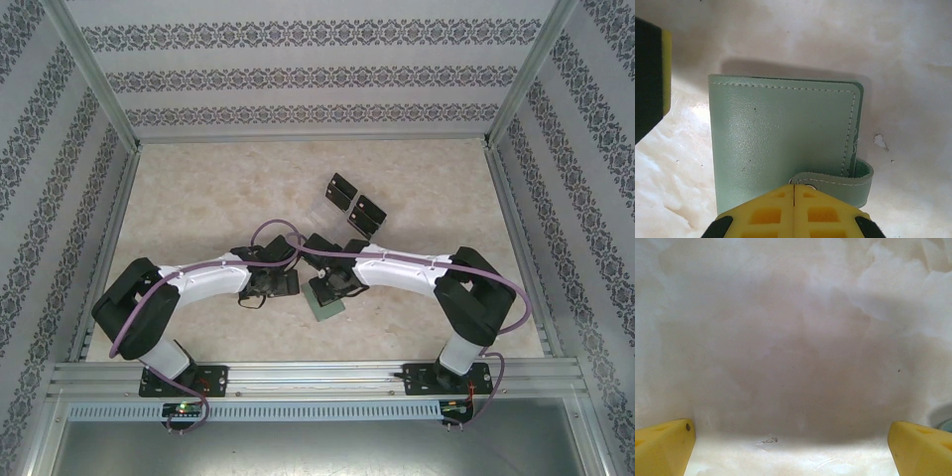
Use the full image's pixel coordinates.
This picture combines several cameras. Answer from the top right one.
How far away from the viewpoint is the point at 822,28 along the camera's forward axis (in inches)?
3.79

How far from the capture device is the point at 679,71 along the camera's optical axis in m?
0.109

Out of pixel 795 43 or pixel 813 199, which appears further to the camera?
pixel 795 43

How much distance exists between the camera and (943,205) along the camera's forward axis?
0.373ft

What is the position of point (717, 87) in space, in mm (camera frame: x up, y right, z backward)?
(16, -37, -94)

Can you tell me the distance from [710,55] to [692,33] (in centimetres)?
1.4

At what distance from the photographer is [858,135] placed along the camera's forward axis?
0.322 feet

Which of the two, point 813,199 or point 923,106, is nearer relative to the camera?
point 813,199

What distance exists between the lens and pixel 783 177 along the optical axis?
3.99 inches

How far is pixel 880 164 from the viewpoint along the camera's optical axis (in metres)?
0.111

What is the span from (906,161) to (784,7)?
105mm

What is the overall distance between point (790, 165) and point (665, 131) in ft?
0.269

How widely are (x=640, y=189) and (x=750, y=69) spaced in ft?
0.376

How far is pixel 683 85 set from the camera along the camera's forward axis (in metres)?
0.111

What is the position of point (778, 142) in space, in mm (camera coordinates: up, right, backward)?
(-11, -8, -97)

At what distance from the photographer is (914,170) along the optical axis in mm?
110
